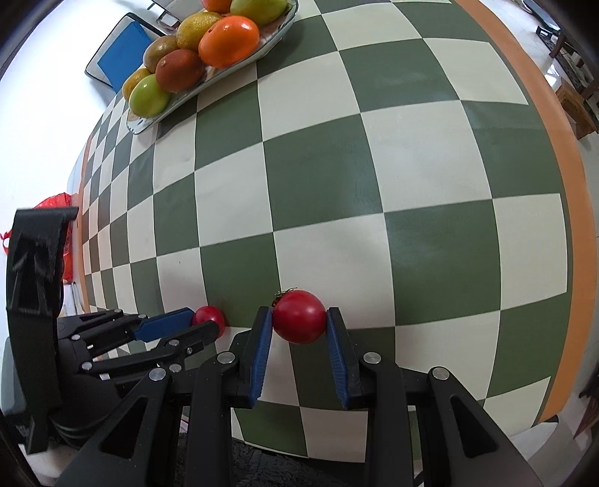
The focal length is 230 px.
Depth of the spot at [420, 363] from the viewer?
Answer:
It's about 131mm away.
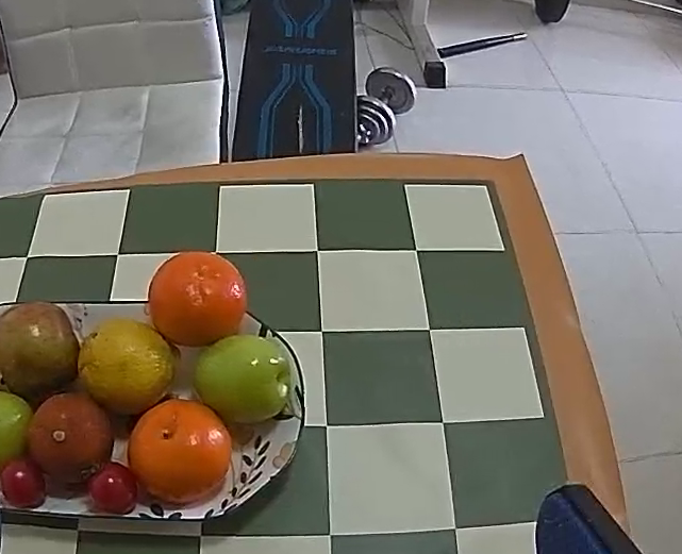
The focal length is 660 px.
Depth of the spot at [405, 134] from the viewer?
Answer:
It's about 1745mm away.
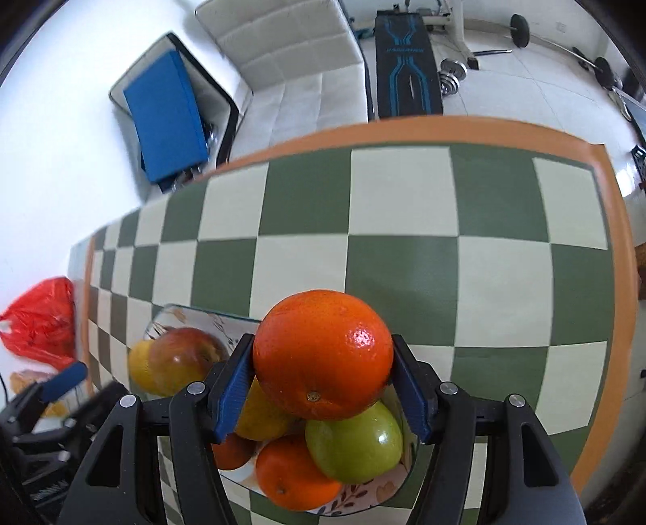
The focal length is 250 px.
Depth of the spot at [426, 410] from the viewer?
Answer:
It's about 63mm away.
